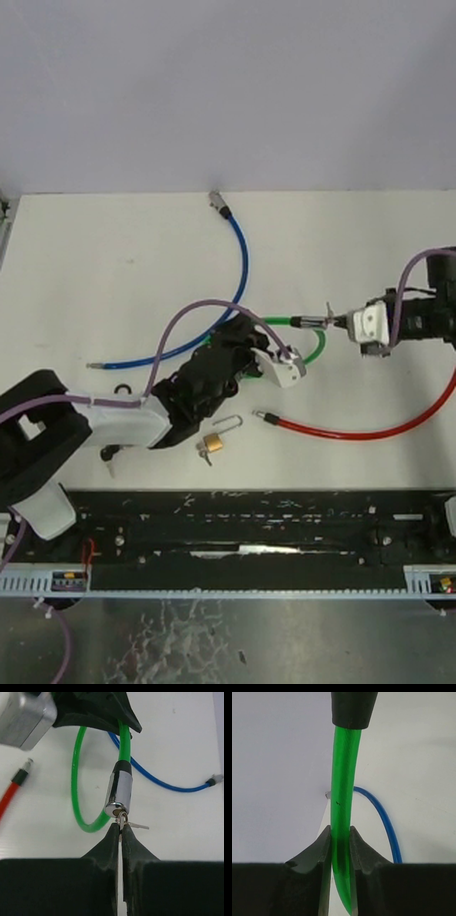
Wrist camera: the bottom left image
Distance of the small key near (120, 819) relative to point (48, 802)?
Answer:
~0.218 m.
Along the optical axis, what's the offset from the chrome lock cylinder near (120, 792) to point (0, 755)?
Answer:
~0.154 m.
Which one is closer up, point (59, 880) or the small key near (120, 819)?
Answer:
Point (59, 880).
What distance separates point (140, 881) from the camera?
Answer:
~0.035 m.
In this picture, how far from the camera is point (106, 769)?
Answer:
~0.395 m.
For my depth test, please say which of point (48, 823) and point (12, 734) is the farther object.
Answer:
Point (48, 823).
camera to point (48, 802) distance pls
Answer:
~0.330 m.
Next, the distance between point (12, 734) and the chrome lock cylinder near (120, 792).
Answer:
~0.087 m.
